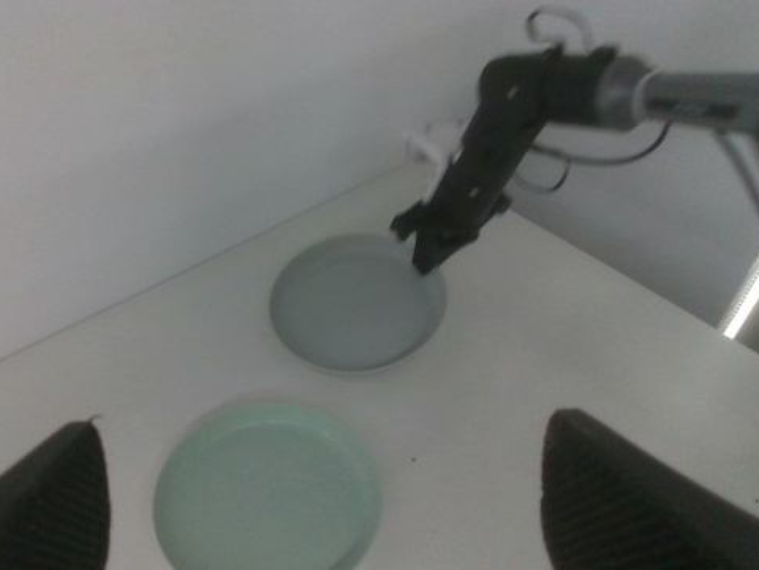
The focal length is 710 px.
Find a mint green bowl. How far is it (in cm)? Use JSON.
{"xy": [268, 486], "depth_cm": 60.9}
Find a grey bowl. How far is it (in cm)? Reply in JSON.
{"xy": [358, 301], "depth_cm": 77.0}
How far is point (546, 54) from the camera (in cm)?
54.7
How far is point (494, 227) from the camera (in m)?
0.866
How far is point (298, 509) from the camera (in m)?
0.594
